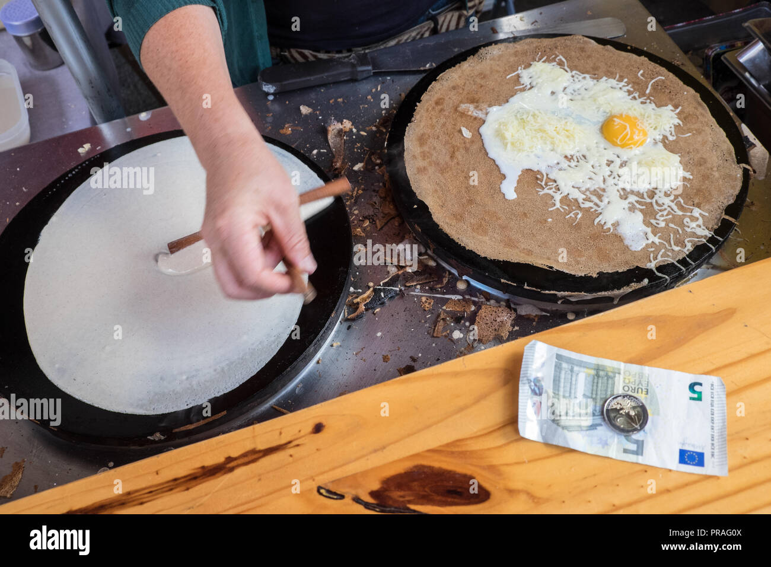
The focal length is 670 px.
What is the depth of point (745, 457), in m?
0.44
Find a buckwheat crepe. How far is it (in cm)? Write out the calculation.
Location: (529, 209)
Edges: (405, 156), (740, 169)
Apparent size = sqrt((740 - 405)^2 + (169 - 156)^2) = 335 px
Actual size: about 33.8 cm
Distance = focal length * actual size / apparent size = 670 * 33.8 / 335 = 67.6 cm
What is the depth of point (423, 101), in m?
0.72
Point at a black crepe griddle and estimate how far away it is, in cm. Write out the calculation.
Location: (537, 274)
Edges: (395, 197), (732, 228)
Apparent size = sqrt((732 - 395)^2 + (228 - 197)^2) = 338 px
Actual size: about 30.8 cm
Distance = focal length * actual size / apparent size = 670 * 30.8 / 338 = 61.1 cm
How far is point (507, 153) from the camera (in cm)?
68.0
